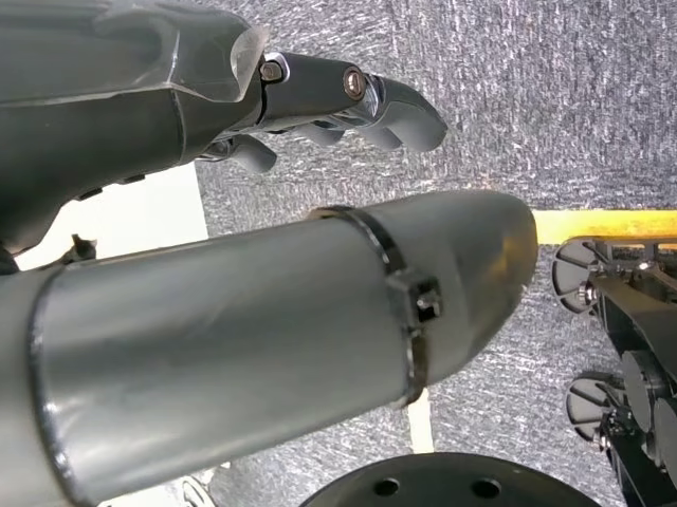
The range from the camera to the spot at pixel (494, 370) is 67.8 centimetres.
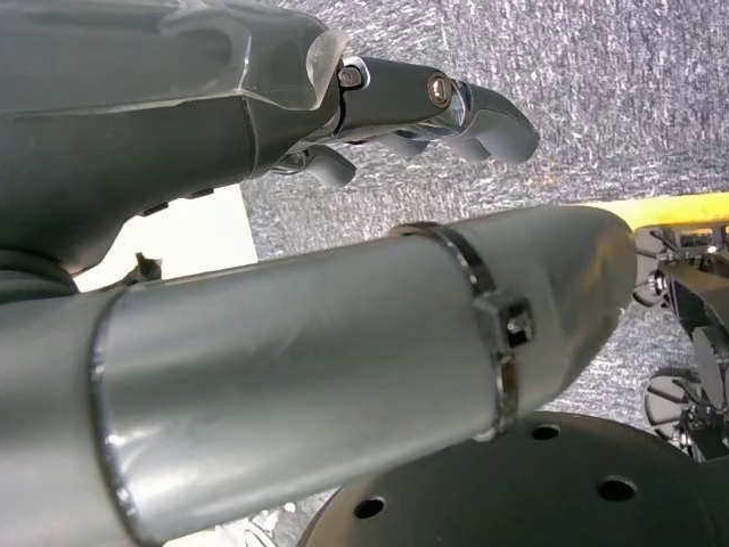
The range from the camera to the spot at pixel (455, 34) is 63.5 centimetres.
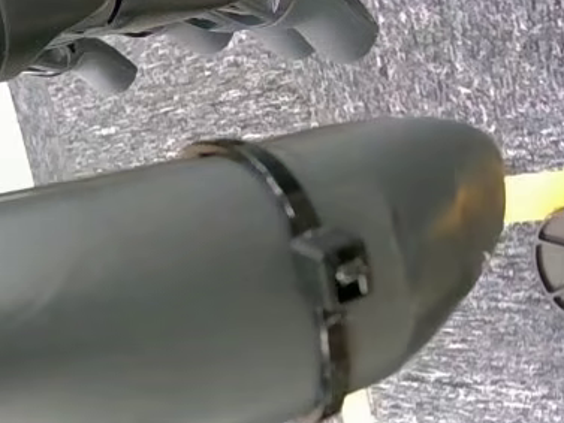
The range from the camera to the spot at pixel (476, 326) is 66.1 centimetres.
